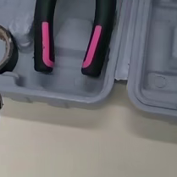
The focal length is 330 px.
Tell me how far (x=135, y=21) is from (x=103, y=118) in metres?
0.065

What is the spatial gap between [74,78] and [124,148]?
0.181 ft

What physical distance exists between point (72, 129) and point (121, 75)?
0.045 meters

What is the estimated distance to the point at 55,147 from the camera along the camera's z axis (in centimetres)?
20.5

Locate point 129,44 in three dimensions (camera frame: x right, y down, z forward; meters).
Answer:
(0.026, -0.027, 0.209)

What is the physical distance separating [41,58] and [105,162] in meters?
0.073

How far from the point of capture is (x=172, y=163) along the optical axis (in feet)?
0.641

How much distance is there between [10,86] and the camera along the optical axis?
20.3 cm

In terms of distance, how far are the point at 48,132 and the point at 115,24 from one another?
0.082 meters

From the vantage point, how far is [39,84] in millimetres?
219

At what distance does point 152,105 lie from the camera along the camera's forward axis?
0.187m

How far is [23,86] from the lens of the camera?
0.218m

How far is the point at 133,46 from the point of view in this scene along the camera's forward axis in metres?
0.207

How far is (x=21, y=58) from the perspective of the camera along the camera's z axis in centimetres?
22.8

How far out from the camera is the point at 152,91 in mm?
195

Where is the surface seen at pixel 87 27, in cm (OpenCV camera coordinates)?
(0.0, -4.2, 23.1)

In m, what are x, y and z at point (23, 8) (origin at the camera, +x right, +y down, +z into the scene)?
(-0.045, -0.055, 0.231)
